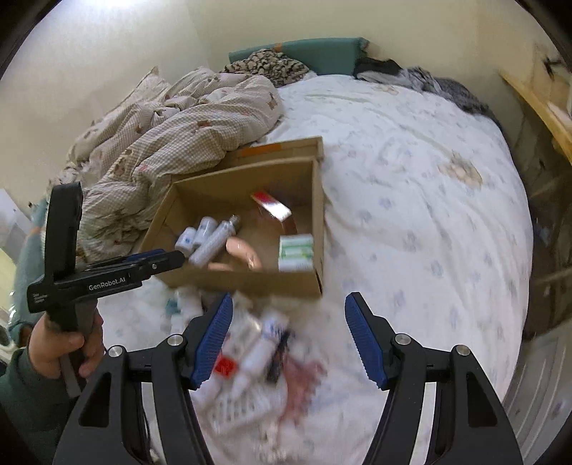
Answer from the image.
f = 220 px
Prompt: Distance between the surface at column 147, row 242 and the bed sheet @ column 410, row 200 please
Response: 46.3 cm

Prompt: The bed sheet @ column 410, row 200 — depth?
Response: 34.5 cm

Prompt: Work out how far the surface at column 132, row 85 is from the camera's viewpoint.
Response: 92.0 cm

